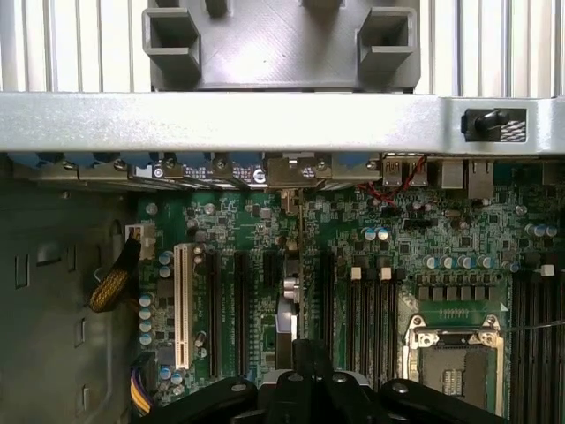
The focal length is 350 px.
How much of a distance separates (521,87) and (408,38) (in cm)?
11.7

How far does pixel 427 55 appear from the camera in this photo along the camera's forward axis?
0.274 m

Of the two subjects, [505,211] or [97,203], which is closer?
[97,203]

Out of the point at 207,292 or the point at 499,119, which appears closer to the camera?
the point at 499,119

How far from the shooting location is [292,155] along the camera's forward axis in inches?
5.43

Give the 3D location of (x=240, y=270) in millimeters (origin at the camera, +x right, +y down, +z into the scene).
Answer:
(-29, 39, 247)

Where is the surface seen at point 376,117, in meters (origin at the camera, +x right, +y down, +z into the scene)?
(0.027, -0.028, 0.099)

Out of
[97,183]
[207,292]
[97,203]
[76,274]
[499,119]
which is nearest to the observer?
[499,119]

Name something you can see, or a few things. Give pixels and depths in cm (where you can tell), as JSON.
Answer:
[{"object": "gpu", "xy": [286, 310]}, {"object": "case wall", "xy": [265, 123], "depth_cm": 9.8}]

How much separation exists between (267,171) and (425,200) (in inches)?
6.07

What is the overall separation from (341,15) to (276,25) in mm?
50

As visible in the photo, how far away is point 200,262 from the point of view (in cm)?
24.4

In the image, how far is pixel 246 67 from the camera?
264mm

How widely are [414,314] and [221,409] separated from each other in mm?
199

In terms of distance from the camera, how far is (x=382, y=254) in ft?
0.828

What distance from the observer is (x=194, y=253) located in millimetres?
245

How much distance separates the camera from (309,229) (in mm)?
252

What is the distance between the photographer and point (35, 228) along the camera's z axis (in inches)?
6.06
